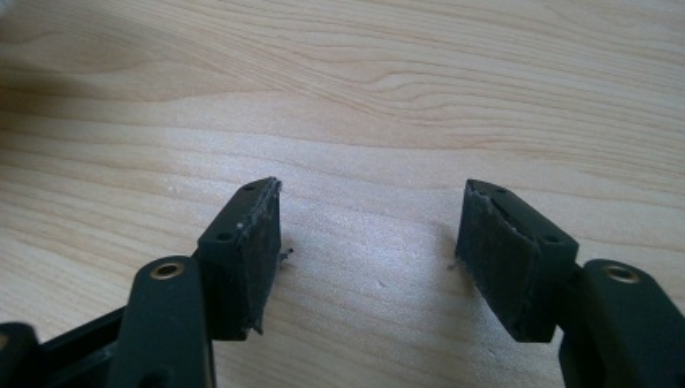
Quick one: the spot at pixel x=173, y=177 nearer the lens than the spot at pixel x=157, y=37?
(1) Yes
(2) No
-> (1) Yes
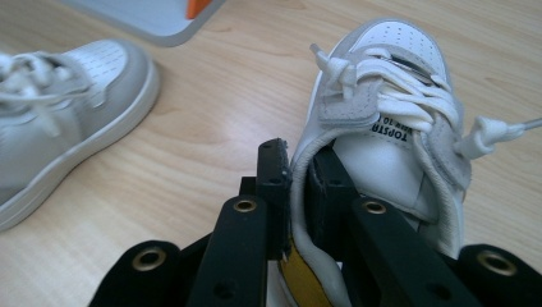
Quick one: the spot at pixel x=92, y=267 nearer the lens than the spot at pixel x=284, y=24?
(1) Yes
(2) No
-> (1) Yes
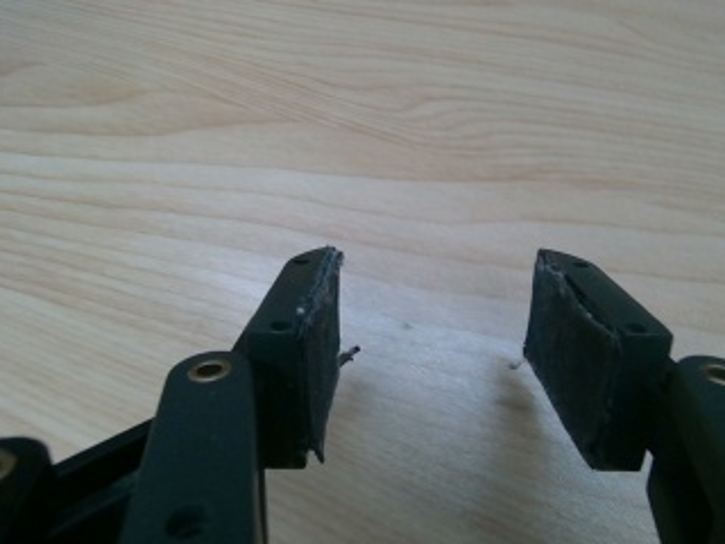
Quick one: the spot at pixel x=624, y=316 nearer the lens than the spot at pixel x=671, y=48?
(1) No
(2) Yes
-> (2) Yes
